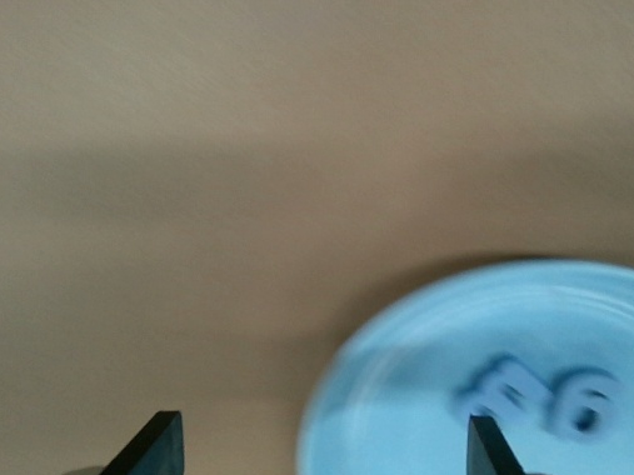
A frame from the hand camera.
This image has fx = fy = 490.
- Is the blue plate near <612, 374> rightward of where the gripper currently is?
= Yes.
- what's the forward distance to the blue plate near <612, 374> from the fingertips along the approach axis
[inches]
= 1.3
